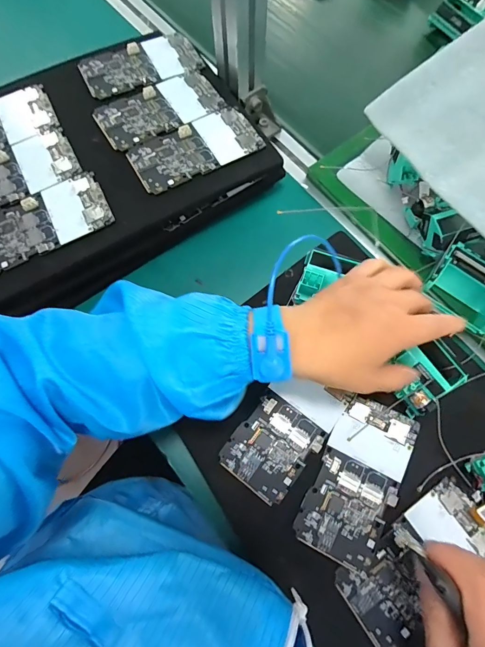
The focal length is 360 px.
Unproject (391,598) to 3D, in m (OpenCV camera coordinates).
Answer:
(0.116, 0.214, 0.283)

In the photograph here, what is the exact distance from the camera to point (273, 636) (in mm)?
211

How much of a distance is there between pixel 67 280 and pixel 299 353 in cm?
24.3

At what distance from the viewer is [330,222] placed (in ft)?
1.303

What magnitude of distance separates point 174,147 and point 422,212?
261mm

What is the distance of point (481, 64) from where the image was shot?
1.085ft

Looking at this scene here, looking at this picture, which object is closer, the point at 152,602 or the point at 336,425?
the point at 152,602

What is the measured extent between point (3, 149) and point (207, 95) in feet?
0.728

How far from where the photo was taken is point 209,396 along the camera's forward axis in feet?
0.805

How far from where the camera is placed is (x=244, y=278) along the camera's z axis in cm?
43.6

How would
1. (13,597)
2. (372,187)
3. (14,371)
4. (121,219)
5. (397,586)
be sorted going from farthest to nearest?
1. (372,187)
2. (121,219)
3. (397,586)
4. (14,371)
5. (13,597)

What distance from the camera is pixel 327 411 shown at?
12.73 inches

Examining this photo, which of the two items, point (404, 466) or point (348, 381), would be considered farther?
point (404, 466)

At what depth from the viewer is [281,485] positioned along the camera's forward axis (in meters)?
0.309

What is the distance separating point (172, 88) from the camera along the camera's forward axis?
0.403 meters

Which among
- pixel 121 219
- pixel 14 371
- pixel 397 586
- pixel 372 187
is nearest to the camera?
pixel 14 371

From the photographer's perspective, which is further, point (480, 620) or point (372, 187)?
point (372, 187)

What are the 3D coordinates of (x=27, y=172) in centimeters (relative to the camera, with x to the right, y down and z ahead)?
(-21.8, -15.4, 36.7)

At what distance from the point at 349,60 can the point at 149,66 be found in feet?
1.209

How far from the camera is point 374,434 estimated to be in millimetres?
317

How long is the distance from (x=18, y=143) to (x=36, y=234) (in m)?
0.118

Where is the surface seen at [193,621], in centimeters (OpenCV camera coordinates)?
(-2.8, 17.3, 21.3)

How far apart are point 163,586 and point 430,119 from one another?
0.431m
